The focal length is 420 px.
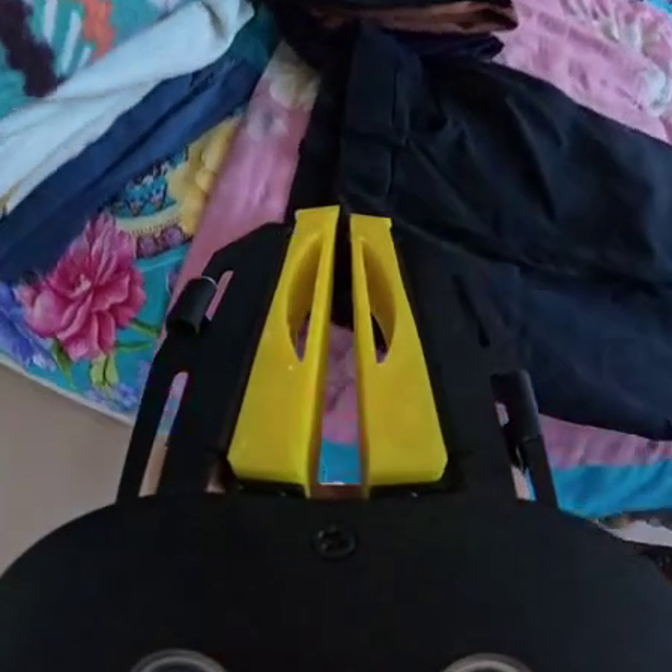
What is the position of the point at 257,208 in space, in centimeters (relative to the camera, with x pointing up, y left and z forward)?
(9.7, 6.2, 31.5)

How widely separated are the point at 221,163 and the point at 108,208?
104 mm

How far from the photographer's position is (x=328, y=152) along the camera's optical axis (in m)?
0.321

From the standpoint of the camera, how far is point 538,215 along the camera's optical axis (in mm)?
332

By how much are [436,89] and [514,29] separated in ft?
0.562

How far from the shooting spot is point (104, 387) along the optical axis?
0.321 metres

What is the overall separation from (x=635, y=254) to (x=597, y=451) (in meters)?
0.179

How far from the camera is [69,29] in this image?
14.0 cm

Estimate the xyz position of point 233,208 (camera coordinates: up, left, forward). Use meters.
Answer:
(0.096, 0.081, 0.315)

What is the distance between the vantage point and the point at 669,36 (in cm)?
47.6

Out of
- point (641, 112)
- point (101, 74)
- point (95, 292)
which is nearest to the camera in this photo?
point (101, 74)

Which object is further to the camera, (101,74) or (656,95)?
(656,95)

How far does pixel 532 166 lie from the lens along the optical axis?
338 mm

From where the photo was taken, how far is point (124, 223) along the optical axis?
31.4cm

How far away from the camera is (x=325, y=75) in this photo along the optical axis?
0.340m

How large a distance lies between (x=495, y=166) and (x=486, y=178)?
0.019 meters

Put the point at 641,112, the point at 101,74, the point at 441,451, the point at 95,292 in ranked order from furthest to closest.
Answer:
the point at 641,112 → the point at 95,292 → the point at 101,74 → the point at 441,451

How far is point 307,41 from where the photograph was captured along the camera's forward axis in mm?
348

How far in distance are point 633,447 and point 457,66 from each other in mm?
405

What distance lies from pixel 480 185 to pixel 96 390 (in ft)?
1.187

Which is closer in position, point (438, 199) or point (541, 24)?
point (438, 199)

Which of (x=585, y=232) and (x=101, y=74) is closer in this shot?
(x=101, y=74)

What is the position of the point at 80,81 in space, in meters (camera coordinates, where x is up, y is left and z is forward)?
(0.146, 0.165, 0.204)
